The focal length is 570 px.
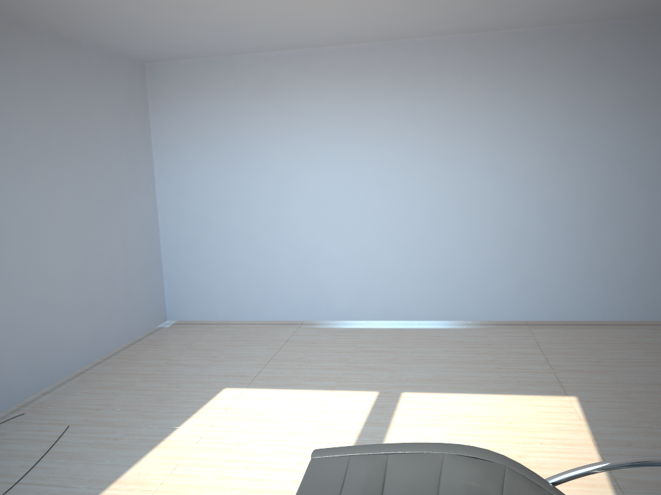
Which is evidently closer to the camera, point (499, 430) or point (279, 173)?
point (499, 430)

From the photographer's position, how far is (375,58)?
19.1 feet

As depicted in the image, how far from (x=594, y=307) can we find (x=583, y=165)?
1.43 m

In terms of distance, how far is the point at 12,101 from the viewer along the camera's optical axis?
4299 millimetres

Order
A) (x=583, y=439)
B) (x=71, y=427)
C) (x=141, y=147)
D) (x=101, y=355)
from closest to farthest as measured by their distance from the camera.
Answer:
(x=583, y=439)
(x=71, y=427)
(x=101, y=355)
(x=141, y=147)

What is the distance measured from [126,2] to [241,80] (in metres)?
2.03

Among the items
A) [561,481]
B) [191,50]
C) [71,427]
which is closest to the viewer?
[561,481]

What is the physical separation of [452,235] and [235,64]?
2.92 metres

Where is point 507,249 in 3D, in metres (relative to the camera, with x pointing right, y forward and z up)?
(1.80, 5.82, -0.02)

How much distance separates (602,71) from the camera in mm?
5443

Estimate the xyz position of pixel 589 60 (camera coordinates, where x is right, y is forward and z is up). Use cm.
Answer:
(246, 545, 179)

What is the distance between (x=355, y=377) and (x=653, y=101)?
12.5 ft

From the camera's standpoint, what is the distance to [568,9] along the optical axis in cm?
493

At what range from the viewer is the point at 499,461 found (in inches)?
73.0

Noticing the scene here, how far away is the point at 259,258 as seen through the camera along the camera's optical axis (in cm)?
633

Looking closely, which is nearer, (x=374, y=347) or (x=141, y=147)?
(x=374, y=347)

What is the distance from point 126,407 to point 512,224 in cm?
395

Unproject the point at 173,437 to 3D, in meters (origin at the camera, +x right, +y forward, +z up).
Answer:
(-1.01, 3.68, -1.22)

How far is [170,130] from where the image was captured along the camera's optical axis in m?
6.32

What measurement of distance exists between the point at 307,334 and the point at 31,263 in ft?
8.75

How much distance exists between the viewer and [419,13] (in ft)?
15.8

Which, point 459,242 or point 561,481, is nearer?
point 561,481

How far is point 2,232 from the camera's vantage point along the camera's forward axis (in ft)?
13.7
